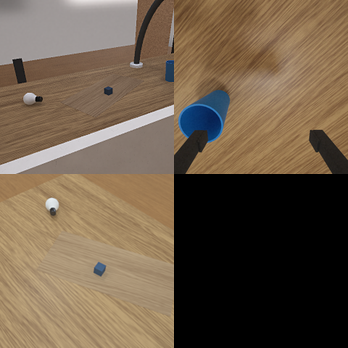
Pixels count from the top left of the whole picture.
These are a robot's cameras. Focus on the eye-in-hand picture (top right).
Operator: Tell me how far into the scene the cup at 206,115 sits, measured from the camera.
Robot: 0.277 m from the camera.
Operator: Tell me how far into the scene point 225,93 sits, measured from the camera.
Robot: 0.297 m from the camera.
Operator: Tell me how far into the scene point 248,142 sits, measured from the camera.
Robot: 0.350 m from the camera.
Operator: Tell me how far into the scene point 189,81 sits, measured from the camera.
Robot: 0.299 m from the camera.
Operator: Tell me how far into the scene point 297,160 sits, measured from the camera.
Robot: 0.369 m from the camera.
